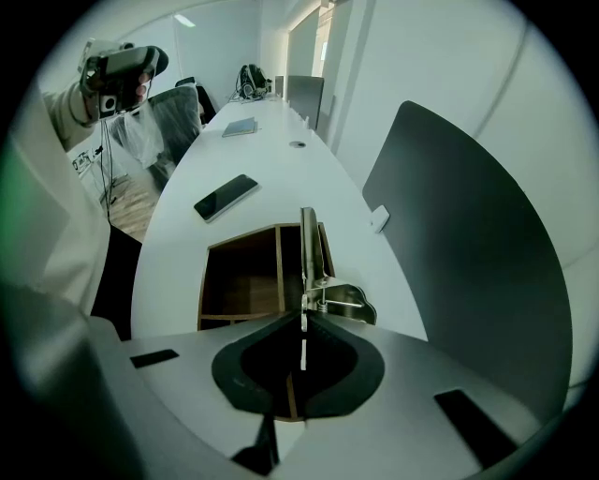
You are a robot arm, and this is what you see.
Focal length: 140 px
pixel (350, 241) depth (from camera) - 29.4 cm
nearer the camera, pixel (372, 177) or pixel (319, 262) - pixel (319, 262)
d(pixel (350, 241), pixel (182, 220)) - 39.9 cm
